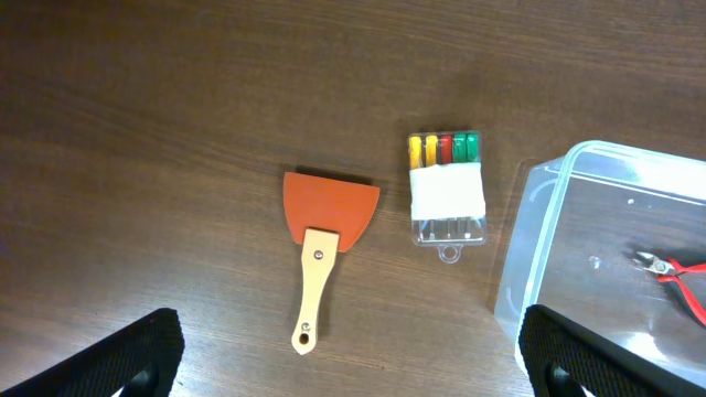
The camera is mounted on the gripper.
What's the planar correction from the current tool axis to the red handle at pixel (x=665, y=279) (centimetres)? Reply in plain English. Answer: The sideways and vertical offset from the gripper's axis to the red handle at pixel (x=665, y=279) is 30.6cm right and 15.2cm down.
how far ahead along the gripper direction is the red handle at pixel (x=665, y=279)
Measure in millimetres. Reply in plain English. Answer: The approach depth from the fingertips to the red handle at pixel (x=665, y=279) is about 208mm.
